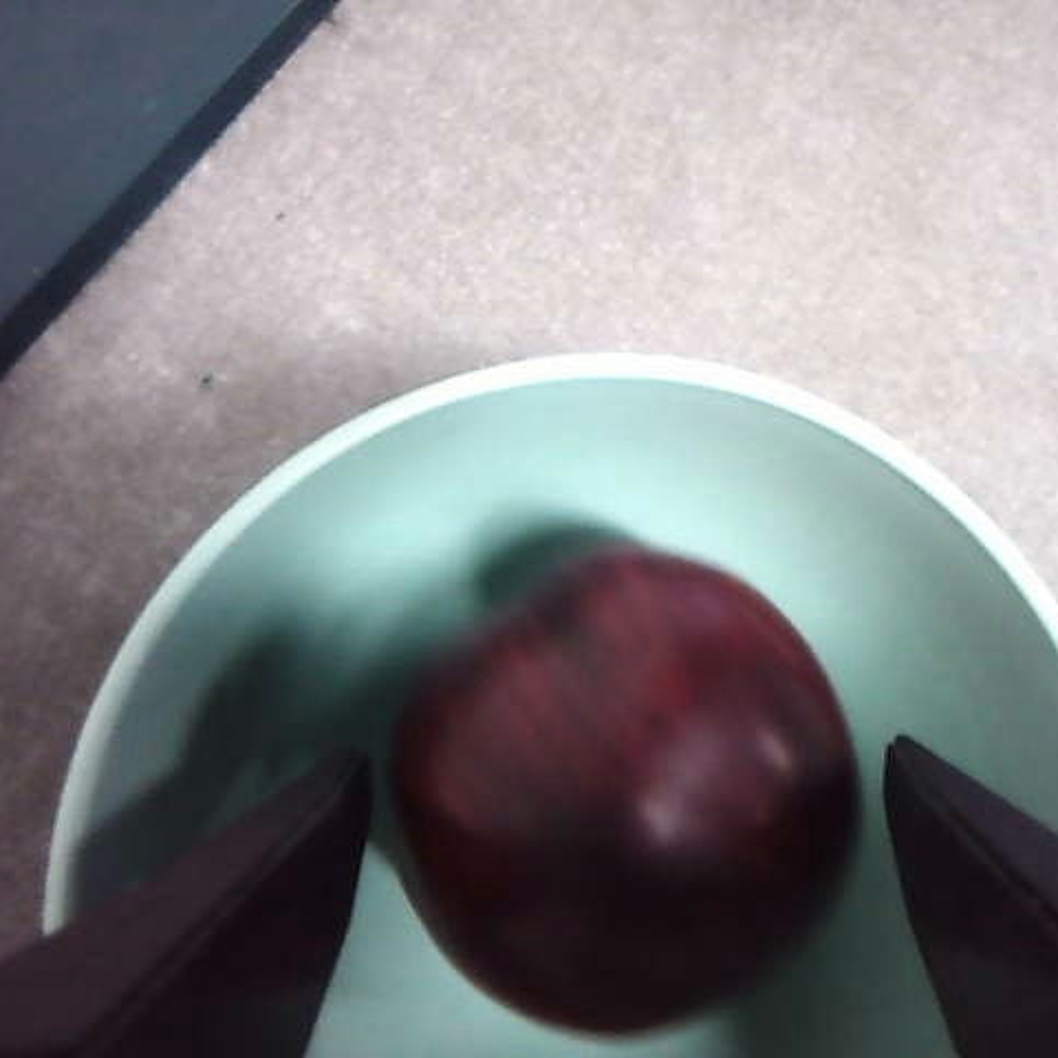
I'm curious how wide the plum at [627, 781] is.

54 mm

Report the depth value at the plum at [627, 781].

103 mm

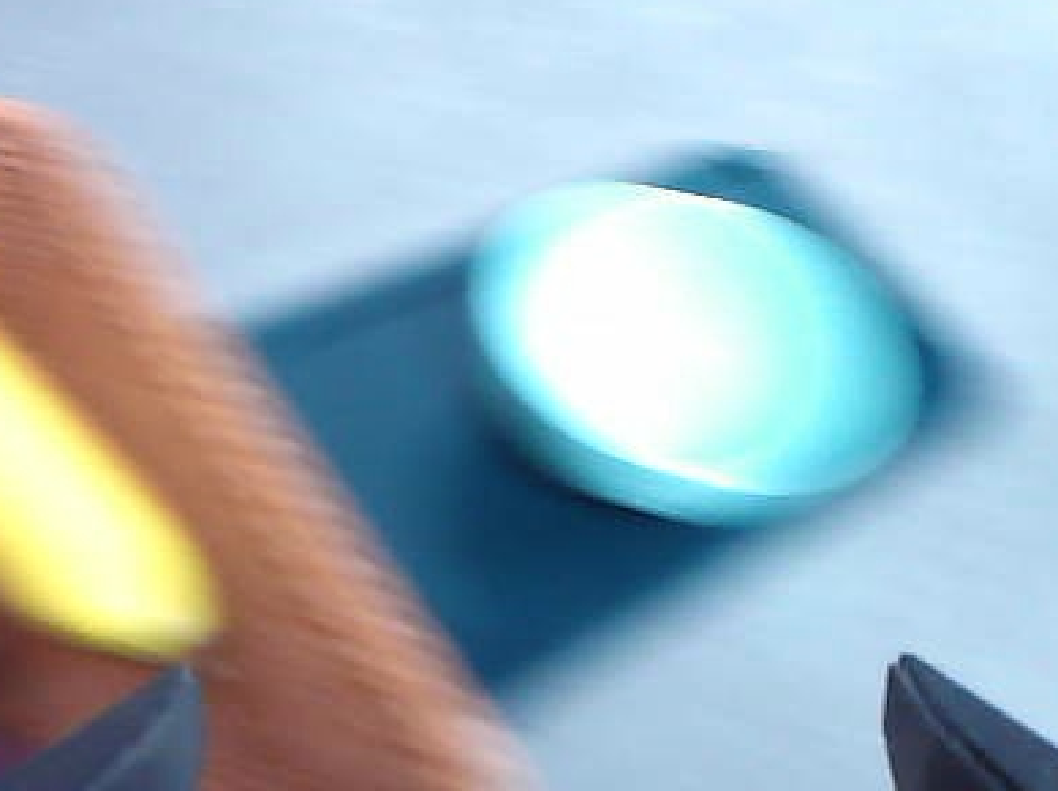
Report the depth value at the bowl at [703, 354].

430 mm

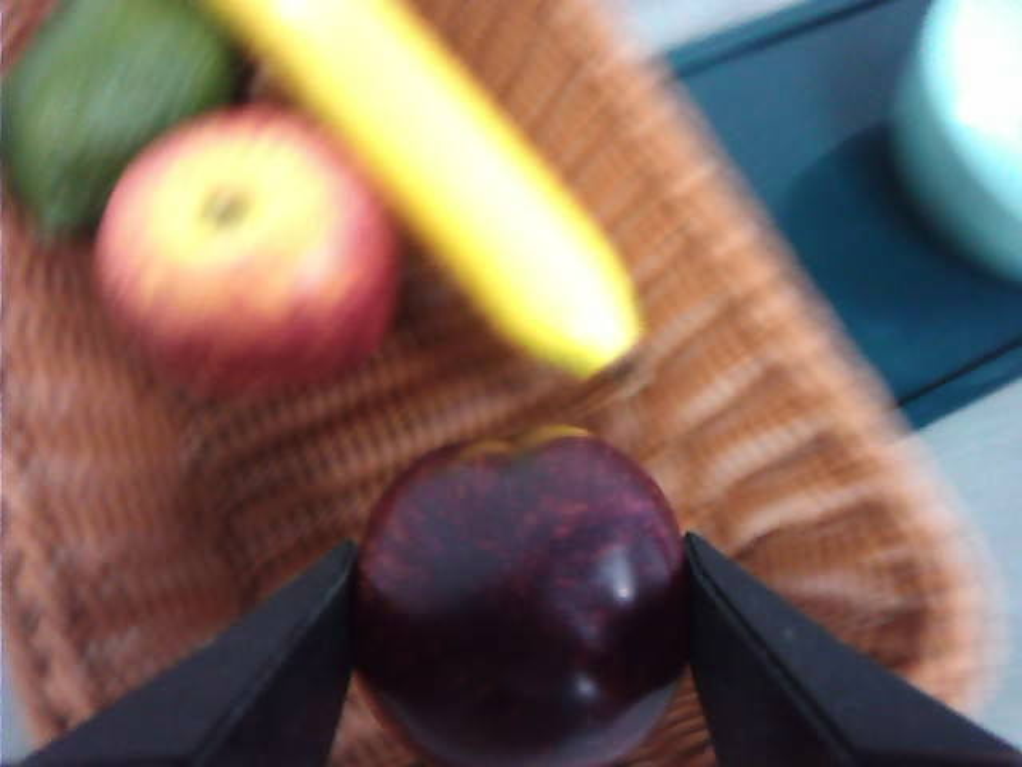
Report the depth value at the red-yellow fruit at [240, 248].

162 mm

